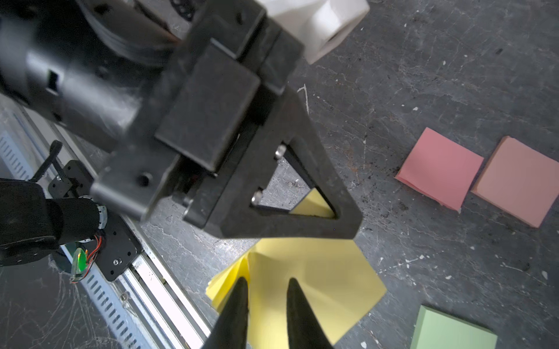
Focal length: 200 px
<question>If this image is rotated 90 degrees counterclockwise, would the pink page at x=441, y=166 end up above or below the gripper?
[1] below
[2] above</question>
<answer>2</answer>
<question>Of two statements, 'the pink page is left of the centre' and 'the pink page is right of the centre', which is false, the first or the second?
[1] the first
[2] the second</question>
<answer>1</answer>
